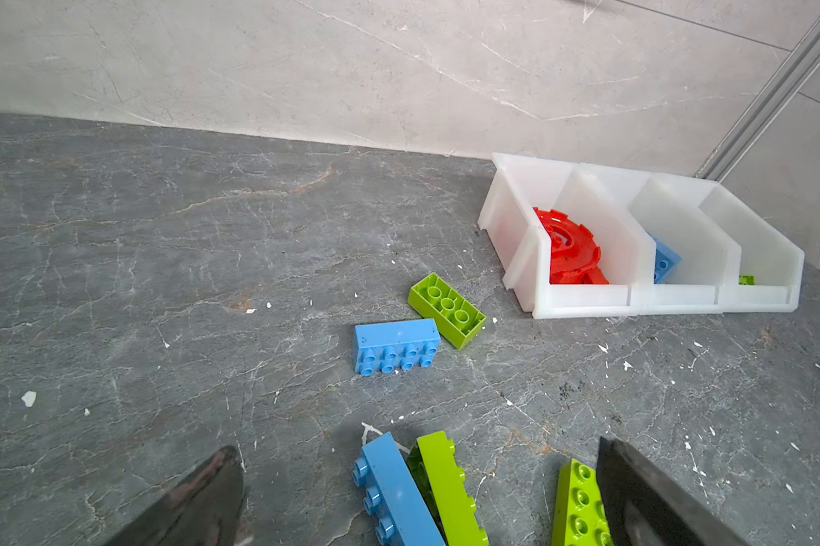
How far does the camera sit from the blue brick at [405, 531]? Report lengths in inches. ~7.5 inches
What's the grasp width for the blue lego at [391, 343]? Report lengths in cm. ~3.3 centimetres
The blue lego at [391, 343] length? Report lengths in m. ~0.064 metres
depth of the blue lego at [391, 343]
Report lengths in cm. ~26.8 centimetres
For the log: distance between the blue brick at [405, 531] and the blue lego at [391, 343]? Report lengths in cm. ~10.9 centimetres
